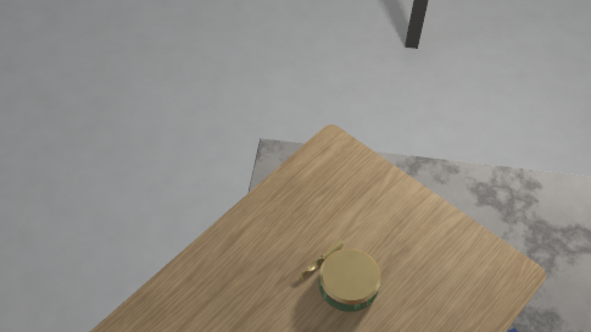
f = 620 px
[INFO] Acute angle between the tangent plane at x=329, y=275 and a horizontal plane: 1°
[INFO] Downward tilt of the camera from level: 54°
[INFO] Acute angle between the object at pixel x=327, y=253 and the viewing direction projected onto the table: 47°
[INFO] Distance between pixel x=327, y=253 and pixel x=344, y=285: 7 cm
